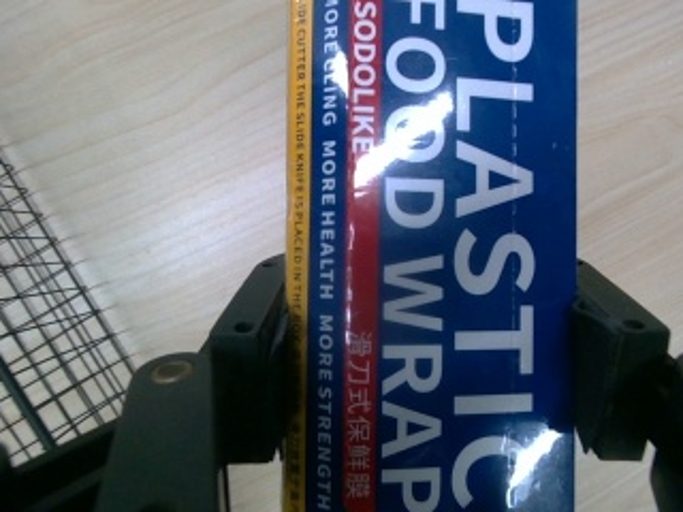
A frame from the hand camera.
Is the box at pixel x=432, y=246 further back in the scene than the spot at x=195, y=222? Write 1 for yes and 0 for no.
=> 0
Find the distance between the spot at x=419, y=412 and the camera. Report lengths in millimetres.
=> 79 millimetres
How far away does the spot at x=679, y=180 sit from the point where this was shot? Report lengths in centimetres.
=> 23.4 centimetres
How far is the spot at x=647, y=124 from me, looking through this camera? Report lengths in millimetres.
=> 232 millimetres
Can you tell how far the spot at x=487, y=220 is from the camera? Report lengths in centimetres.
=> 8.1 centimetres
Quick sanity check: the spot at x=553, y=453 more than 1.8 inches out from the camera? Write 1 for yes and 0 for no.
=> 1
